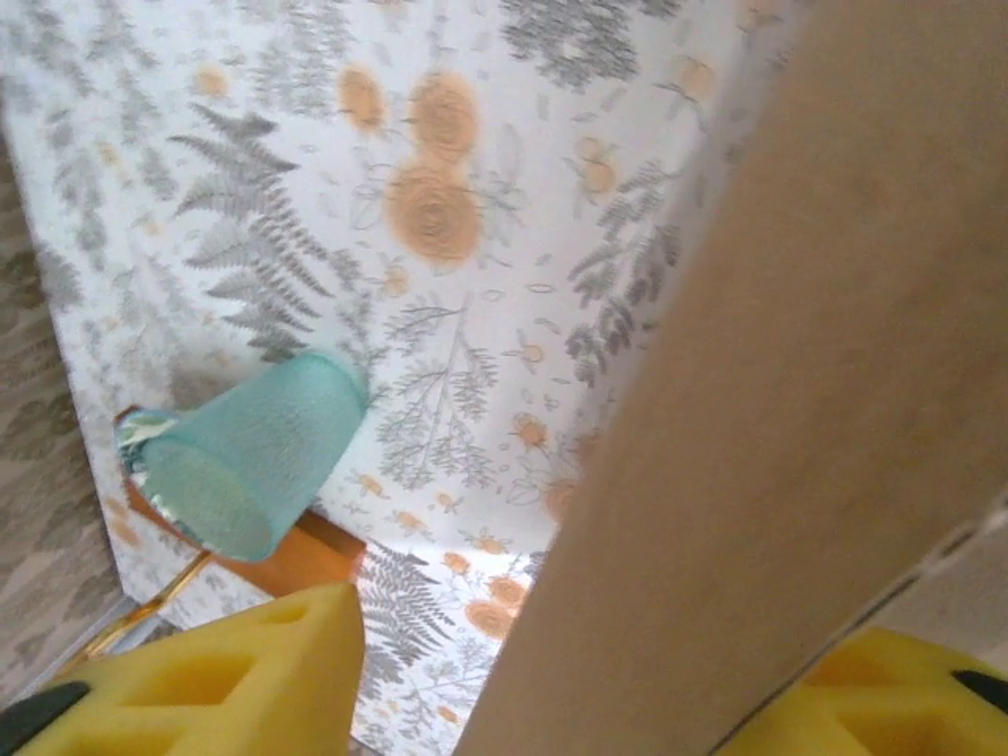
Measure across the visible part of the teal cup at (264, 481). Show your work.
Physical size ≈ 7.6 cm
Edges: (231, 388), (283, 535)
Size in the image = √((283 − 231)² + (535 − 388)²) = 156 px
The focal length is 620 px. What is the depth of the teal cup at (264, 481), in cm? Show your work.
Depth = focal length × physical size / size in the image = 620 × 7.6 / 156 = 30.2 cm
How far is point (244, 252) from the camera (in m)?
0.33
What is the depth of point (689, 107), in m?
0.21
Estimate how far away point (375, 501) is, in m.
0.41
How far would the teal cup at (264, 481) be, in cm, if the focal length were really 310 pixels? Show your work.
Depth = focal length × physical size / size in the image = 310 × 7.6 / 156 = 15.1 cm
